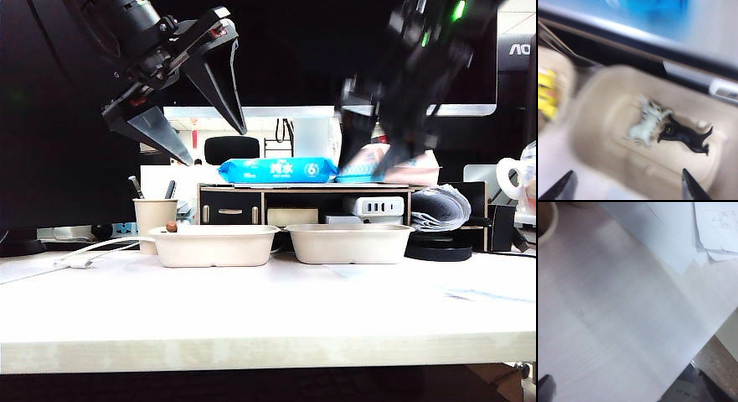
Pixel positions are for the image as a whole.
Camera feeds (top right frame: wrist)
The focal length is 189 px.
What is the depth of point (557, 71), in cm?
25.4
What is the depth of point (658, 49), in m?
0.132
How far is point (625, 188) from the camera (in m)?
0.223
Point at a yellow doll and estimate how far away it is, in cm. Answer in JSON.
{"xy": [539, 96], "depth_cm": 24.4}
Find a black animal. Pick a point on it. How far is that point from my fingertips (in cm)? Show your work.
Where the fingertips would meet: pixel (630, 173), depth ≈ 9.6 cm
Black animal: pixel (684, 133), depth ≈ 21.1 cm
Forward = object depth - fingertip depth = 21.1 - 9.6 = 11.5 cm
Right of the fingertips ≈ 5.0 cm
Down from the fingertips ≈ 0.1 cm
Distance = √(forward² + right² + down²) = √(11.5² + 5.0² + 0.1²) = 12.5 cm
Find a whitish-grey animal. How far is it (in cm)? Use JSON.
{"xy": [646, 123], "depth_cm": 23.3}
